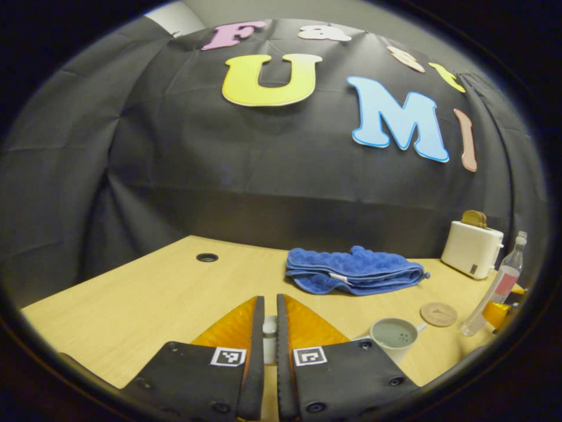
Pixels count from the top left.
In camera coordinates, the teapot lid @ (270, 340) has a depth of 8.0cm.
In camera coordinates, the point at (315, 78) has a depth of 49.7cm.
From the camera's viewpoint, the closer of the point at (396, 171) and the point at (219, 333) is the point at (219, 333).
